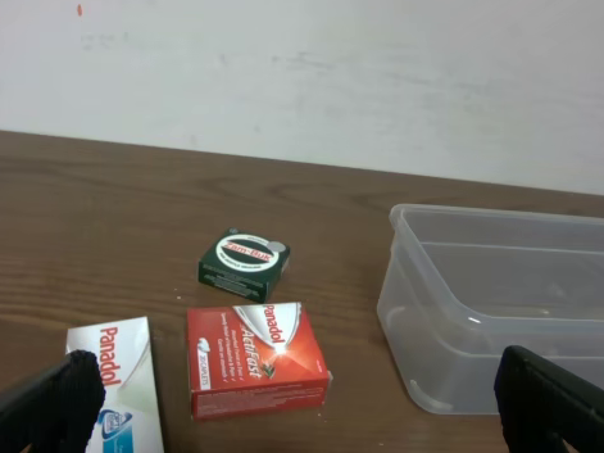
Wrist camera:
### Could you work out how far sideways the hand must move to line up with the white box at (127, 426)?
Left 8.6cm.

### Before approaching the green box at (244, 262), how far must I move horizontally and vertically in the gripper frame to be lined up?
Left 3.9cm, down 11.6cm.

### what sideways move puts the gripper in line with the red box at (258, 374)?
Left 1.9cm.

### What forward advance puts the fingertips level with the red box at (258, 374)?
Roughly 12.1cm.

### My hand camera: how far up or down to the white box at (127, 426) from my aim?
Down 12.3cm.

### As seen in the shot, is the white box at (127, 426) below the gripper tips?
Yes.

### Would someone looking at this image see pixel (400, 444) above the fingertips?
No.

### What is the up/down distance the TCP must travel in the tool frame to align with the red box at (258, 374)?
Down 12.6cm.

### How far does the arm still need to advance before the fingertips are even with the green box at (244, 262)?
Roughly 23.8cm.

